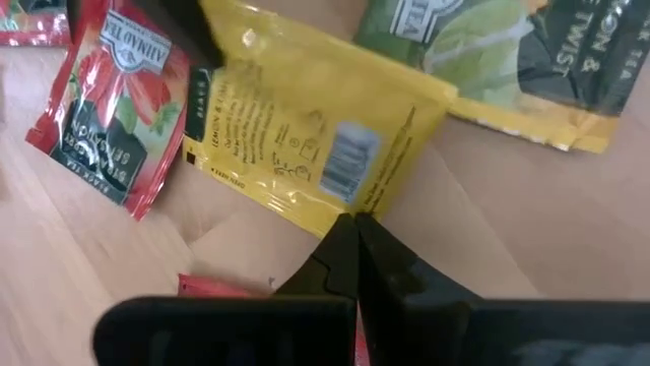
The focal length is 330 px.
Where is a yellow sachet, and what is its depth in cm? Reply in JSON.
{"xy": [315, 116], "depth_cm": 9.3}
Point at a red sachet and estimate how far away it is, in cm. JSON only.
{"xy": [107, 130], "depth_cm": 10.8}
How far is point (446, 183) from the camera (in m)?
0.09
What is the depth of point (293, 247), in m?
0.10
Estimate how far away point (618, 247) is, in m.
0.08
